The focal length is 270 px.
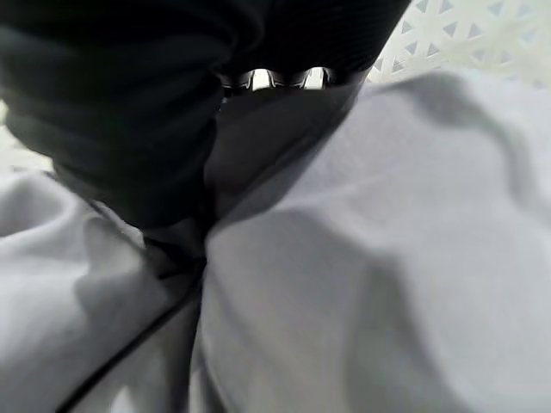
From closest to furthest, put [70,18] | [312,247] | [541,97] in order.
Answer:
1. [70,18]
2. [312,247]
3. [541,97]

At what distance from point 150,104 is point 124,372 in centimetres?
5.9

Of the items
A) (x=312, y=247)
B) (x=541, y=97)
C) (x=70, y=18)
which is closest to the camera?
(x=70, y=18)

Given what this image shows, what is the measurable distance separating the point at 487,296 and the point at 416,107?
0.156ft

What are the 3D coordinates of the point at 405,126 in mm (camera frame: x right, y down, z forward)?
(36, -23, 68)

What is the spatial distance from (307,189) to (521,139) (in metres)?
0.051

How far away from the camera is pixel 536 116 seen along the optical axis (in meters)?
0.067

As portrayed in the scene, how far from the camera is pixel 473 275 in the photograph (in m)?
0.048

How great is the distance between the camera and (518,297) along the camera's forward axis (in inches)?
1.78

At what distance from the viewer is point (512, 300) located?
4.5 centimetres

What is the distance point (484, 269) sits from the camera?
0.048 m

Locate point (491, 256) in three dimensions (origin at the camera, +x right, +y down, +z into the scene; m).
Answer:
(0.042, 0.007, 0.050)

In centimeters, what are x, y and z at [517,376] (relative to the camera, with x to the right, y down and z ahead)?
(3.7, 2.3, 3.9)

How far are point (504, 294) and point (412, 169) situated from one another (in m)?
0.030

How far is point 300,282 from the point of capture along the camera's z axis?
0.167 feet

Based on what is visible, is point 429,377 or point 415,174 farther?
point 415,174

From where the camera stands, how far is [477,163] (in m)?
0.062

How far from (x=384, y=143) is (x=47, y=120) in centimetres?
6.8

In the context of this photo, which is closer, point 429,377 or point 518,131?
point 429,377

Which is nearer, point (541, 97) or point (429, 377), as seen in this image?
point (429, 377)

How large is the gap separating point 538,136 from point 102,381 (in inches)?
4.55

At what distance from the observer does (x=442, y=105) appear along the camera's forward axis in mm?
68

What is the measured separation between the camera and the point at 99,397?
59 mm
